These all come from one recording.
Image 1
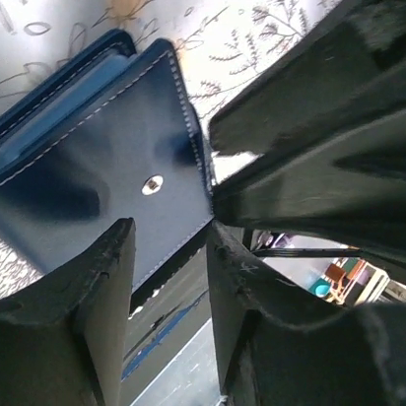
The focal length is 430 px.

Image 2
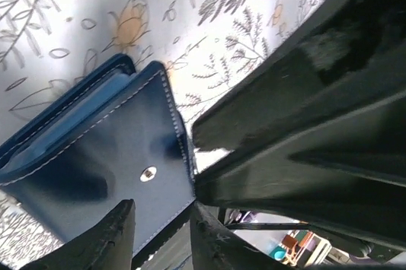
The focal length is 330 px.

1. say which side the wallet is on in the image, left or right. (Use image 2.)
Left
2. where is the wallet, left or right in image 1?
Left
